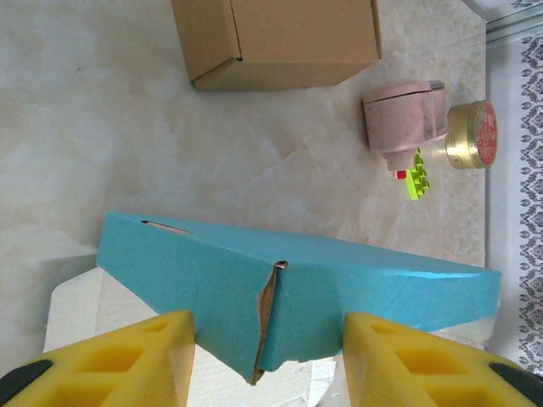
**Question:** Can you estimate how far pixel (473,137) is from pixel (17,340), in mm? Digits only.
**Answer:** 524

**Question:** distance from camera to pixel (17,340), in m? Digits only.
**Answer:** 0.159

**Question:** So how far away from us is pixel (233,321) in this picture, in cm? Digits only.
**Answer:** 8.6

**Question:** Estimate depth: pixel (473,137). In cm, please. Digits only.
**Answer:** 45.3

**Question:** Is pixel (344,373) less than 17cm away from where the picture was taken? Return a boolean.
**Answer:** false

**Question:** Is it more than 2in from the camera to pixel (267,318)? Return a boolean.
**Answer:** true

